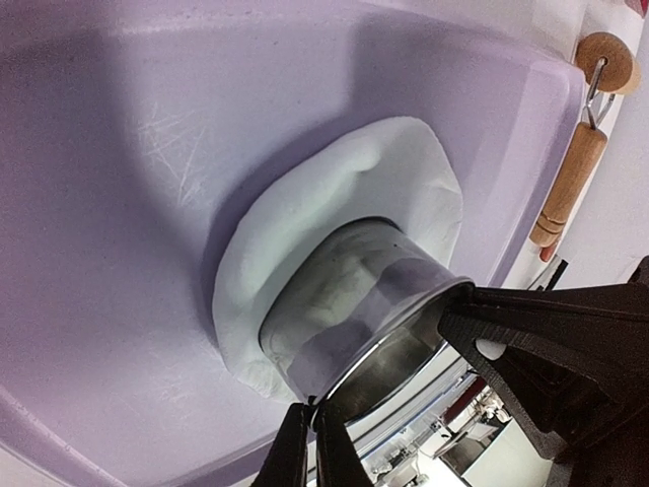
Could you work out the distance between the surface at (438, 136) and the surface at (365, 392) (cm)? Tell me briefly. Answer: approx 9.9 centimetres
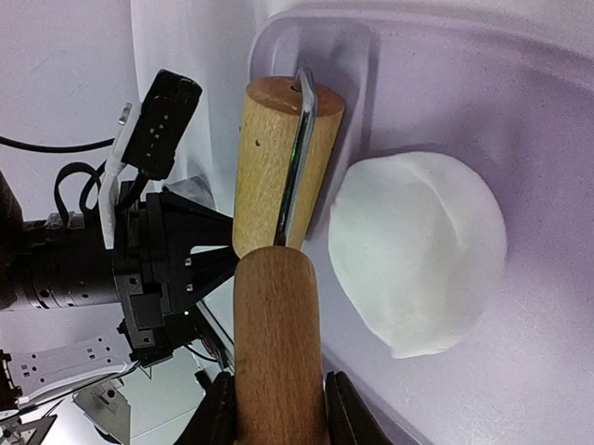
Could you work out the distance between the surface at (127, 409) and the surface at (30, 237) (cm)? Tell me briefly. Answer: approx 98.0 centimetres
